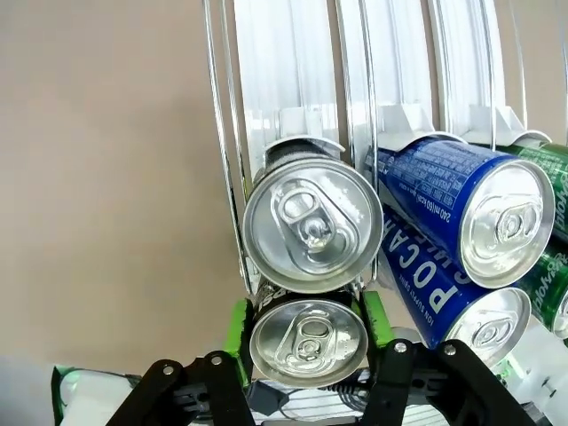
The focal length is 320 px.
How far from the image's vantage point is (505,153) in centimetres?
10.0

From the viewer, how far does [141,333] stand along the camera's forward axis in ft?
0.914

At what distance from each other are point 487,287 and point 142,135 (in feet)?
0.770

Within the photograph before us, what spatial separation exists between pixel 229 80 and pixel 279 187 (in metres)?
0.135

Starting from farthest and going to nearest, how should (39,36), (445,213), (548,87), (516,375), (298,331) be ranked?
(516,375) → (548,87) → (39,36) → (298,331) → (445,213)

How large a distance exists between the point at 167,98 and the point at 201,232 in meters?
0.106

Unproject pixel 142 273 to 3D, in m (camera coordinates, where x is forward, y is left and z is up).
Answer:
(0.258, 0.122, -0.050)

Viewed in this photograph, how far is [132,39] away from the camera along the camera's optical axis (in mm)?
196

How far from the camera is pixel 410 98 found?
21.1cm

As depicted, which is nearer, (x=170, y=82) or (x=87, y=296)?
(x=170, y=82)

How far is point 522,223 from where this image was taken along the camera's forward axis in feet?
0.319

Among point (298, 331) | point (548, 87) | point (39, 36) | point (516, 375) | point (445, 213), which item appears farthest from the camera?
point (516, 375)

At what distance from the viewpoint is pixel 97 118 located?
0.701 feet

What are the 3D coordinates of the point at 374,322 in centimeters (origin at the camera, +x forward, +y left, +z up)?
(12.3, -3.7, -4.3)

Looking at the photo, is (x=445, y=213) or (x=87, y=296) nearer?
(x=445, y=213)

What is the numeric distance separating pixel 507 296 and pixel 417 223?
0.179 feet

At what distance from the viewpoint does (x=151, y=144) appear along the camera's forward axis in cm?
22.3

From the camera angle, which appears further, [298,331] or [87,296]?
[87,296]

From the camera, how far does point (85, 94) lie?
207 millimetres

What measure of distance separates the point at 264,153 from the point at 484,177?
15.1 cm

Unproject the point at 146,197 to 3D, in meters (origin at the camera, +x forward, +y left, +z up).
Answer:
(0.236, 0.106, 0.015)

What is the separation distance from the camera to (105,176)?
9.00 inches

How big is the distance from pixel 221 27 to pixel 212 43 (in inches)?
0.52
